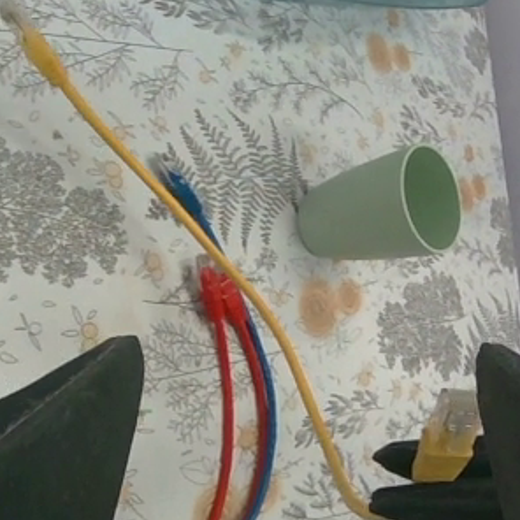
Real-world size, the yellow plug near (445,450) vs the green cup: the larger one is the green cup.
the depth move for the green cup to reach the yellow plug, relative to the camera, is closer
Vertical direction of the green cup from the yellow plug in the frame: up
